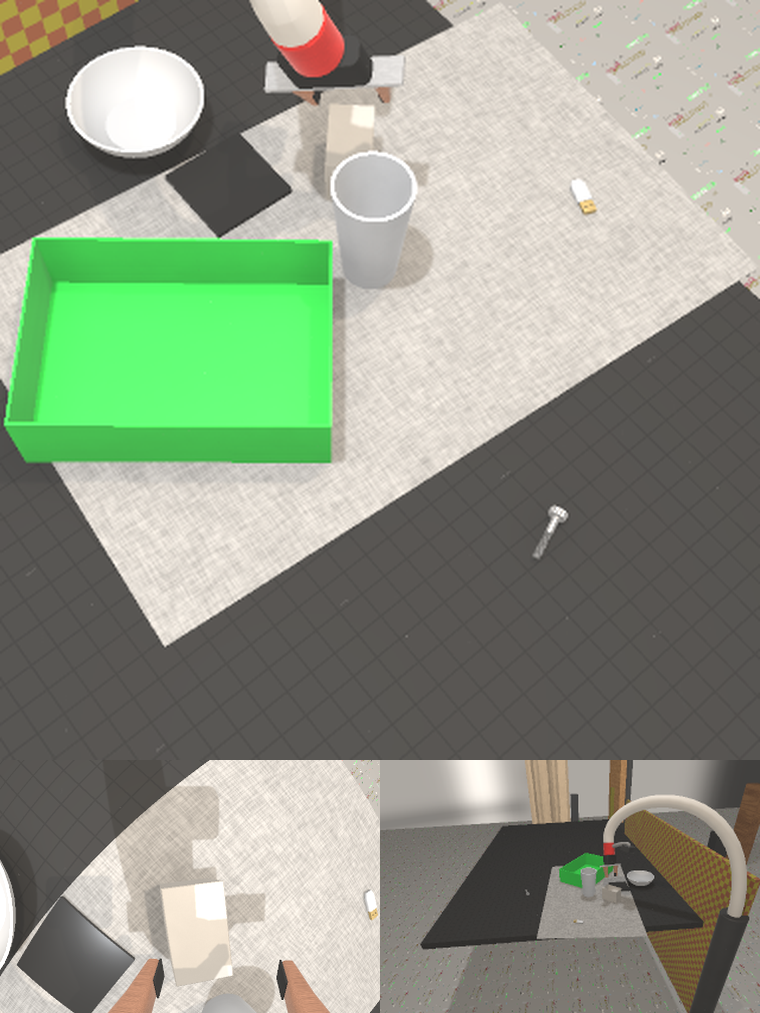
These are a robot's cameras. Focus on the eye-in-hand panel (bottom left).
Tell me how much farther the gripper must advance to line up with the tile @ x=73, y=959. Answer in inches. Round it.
About 2 inches

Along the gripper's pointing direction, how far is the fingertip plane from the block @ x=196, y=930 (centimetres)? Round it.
About 5 centimetres

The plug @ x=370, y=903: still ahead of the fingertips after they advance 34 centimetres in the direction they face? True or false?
False

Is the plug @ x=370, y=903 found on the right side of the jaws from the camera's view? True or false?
True

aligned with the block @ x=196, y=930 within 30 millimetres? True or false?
True

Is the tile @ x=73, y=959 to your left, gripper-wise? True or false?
True

